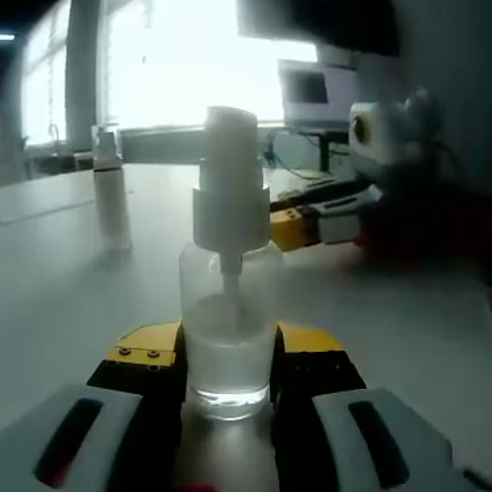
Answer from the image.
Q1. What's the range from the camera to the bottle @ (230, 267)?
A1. Approx. 3.0 in

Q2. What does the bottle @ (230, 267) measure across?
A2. Approx. 1.2 in

